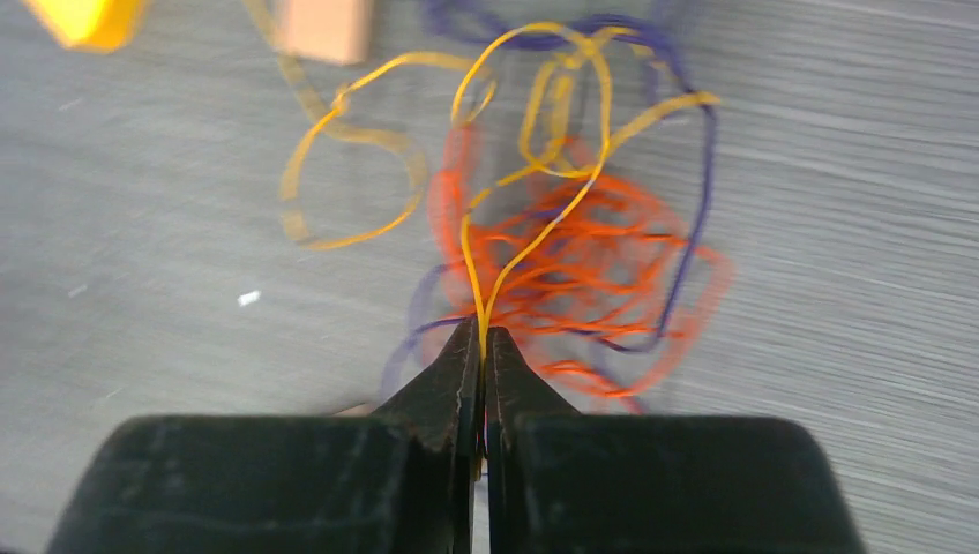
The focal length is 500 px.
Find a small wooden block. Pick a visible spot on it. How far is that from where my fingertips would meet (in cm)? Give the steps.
Where the fingertips would meet: at (482, 335), depth ≈ 14.9 cm
Small wooden block: at (324, 25), depth ≈ 15.5 cm
Forward = object depth − fingertip depth = 15.5 − 14.9 = 0.6 cm
Right of the fingertips ≈ -4.9 cm
Down from the fingertips ≈ -9.6 cm
Straight-line distance = √(forward² + right² + down²) = √(0.6² + (-4.9)² + (-9.6)²) = 10.8 cm
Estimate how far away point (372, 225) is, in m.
0.186
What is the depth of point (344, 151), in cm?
17.9
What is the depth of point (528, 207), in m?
0.176
